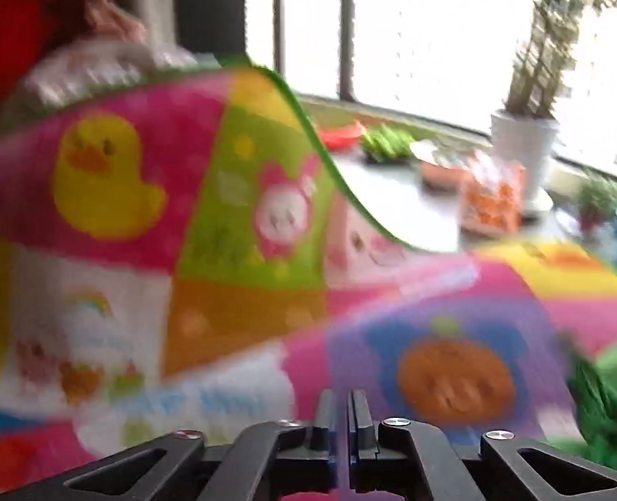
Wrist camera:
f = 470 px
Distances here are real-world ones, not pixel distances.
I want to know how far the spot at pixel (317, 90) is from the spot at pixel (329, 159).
~2.70 m
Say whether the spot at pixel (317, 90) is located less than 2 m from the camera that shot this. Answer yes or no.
no
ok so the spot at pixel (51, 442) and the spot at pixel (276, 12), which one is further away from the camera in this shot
the spot at pixel (276, 12)
